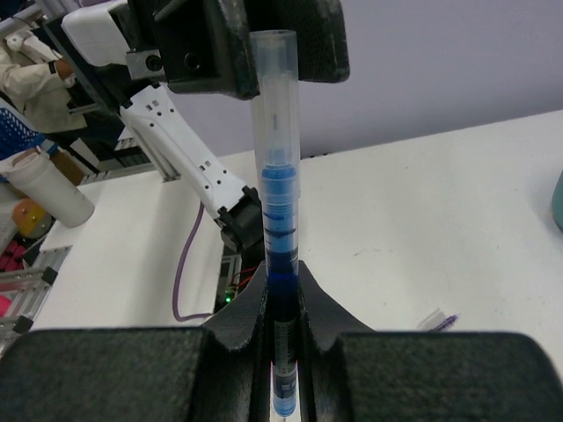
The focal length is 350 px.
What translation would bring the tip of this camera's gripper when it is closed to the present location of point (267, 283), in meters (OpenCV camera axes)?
(-0.005, 0.004, -0.038)

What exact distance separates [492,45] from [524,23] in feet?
0.173

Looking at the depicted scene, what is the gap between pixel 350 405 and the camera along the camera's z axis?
0.031m

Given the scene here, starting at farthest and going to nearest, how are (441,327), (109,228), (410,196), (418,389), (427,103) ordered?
(109,228) → (427,103) → (410,196) → (441,327) → (418,389)

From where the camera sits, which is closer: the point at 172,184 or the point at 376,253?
the point at 376,253

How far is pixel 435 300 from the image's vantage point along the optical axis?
0.489 m

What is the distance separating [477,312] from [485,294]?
0.030 meters

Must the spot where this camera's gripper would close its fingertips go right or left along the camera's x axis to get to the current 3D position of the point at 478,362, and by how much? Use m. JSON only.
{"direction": "right", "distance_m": 0.019}

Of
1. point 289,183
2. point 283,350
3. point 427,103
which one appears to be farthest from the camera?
point 427,103

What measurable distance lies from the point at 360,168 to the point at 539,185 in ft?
0.997

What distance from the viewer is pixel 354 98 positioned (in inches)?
27.58

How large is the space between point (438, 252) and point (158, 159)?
0.600m

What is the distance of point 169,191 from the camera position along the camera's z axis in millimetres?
802

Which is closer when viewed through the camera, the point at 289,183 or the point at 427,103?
the point at 289,183

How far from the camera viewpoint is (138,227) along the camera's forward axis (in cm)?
75.0

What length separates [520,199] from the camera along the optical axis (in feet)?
1.818

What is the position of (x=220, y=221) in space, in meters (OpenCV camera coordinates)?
(-0.100, 0.008, 0.508)

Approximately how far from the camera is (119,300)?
0.634 metres

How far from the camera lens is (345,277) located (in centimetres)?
54.9

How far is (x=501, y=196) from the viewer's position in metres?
0.567

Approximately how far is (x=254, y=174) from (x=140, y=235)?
275 millimetres

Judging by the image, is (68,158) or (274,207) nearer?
(274,207)

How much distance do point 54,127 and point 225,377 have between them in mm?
1702

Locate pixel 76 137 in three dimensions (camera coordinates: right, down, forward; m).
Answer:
(-1.012, -0.376, 1.633)

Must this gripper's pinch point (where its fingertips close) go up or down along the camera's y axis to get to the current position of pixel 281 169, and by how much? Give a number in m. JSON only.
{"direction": "up", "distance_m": 0.030}

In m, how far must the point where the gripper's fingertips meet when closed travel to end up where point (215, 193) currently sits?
0.349

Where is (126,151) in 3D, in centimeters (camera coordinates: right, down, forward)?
(-51.8, -20.6, 109.7)
